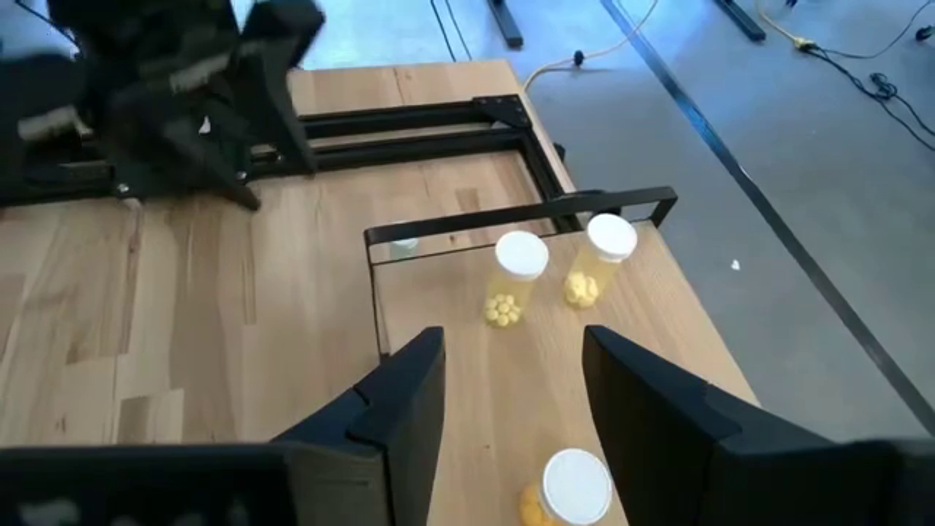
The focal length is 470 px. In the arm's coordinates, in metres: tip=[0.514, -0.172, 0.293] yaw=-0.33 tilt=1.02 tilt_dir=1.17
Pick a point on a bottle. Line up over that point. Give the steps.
Bottle: at (608, 247)
Where the gripper would land: (463, 487)
Offset right in the image ≈ 0.066 m
Offset up in the image ≈ 0.100 m
Image right, in the arm's axes = (cos(yaw), sin(yaw)) = (cos(-0.33), sin(-0.33)) = (0.946, -0.324)
Image up, in the arm's axes = (-sin(yaw), cos(yaw)) = (0.324, 0.946)
Move = offset right × image right + offset up × image up = 0.066 × (0.946, -0.324) + 0.100 × (0.324, 0.946) = (0.095, 0.073) m
Target = tip + move = (0.514, -0.172) + (0.095, 0.073) = (0.609, -0.099) m
Distance to move = √(0.095² + 0.073²) = 0.120 m
Lined up before moving (within 0.02 m)? 0.120 ≥ 0.02, so no
